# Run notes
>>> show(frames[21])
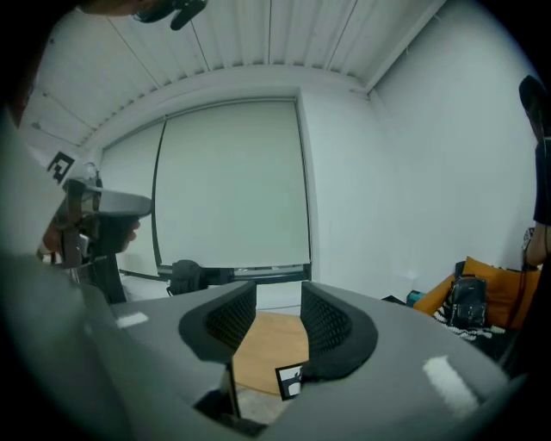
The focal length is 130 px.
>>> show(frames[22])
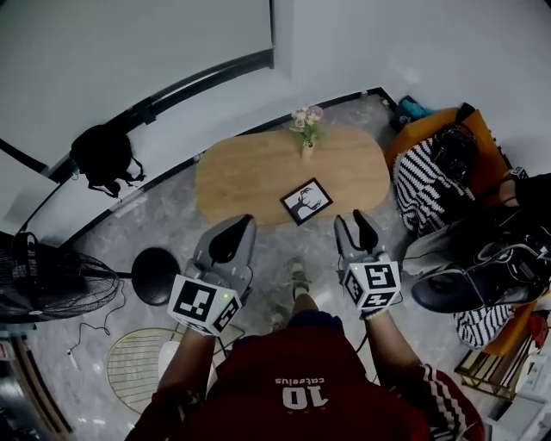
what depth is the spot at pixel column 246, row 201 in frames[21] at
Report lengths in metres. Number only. 1.215
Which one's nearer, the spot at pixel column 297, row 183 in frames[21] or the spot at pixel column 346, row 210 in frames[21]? spot at pixel column 346, row 210 in frames[21]
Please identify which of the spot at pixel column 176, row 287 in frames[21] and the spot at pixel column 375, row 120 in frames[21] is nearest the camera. spot at pixel column 176, row 287 in frames[21]
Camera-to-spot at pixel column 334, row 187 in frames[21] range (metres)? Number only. 1.053
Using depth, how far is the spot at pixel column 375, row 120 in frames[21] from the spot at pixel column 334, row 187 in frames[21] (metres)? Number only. 1.161
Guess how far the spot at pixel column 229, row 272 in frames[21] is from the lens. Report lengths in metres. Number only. 1.253
